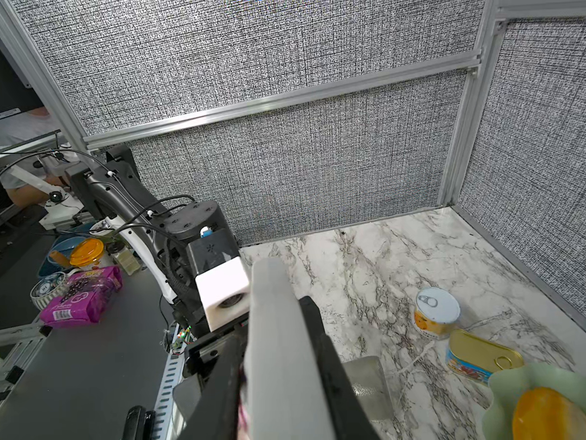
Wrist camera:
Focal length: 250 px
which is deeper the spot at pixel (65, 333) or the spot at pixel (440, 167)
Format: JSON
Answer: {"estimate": "spot at pixel (440, 167)"}
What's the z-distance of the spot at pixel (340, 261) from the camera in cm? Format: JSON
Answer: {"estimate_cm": 70.5}
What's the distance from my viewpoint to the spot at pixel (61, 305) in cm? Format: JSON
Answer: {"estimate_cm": 60.8}
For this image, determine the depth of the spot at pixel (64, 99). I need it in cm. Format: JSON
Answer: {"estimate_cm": 56.6}
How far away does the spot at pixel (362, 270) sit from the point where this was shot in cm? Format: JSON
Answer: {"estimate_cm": 67.0}
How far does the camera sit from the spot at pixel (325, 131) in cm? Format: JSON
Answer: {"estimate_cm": 69.1}
